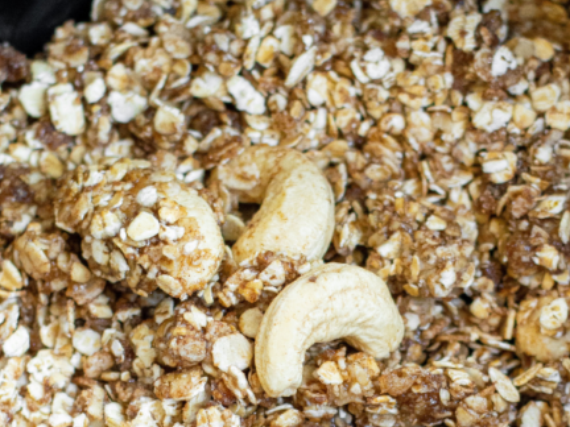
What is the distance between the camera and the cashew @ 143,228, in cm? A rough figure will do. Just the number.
26
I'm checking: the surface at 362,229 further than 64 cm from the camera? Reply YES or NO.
NO
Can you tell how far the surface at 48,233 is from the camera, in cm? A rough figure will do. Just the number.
27
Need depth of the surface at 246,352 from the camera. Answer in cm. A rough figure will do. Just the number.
26
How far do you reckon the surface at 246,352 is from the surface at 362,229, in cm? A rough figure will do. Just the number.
3
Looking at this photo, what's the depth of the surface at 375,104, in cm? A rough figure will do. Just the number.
28
